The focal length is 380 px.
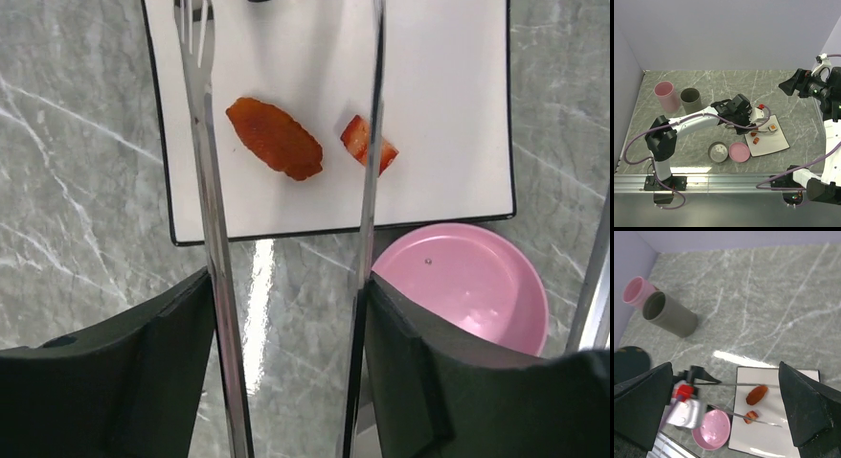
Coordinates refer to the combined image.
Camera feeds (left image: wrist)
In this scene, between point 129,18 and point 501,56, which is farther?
point 129,18

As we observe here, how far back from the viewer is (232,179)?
0.240m

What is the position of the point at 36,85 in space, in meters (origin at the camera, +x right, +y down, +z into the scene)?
(-0.185, -0.098, 0.255)

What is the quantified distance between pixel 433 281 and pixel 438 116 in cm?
10.7

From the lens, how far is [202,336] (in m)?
0.125

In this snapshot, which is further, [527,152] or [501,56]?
[527,152]

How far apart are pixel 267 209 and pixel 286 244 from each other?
33 mm

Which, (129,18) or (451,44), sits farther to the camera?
(129,18)

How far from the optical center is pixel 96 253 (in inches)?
10.68

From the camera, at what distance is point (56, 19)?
0.247m

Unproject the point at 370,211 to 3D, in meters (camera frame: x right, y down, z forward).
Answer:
(0.041, -0.011, 0.235)

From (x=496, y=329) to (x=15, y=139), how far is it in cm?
35.7

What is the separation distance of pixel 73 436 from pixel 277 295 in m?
0.209

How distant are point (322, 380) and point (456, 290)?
117mm

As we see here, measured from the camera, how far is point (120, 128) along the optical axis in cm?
25.6

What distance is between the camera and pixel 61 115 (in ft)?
0.843

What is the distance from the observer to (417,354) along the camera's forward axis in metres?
0.075

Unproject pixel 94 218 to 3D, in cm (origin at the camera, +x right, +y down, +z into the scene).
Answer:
(-15.1, -0.8, 26.7)

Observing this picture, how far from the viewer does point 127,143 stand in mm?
257

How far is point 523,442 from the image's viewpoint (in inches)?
1.75
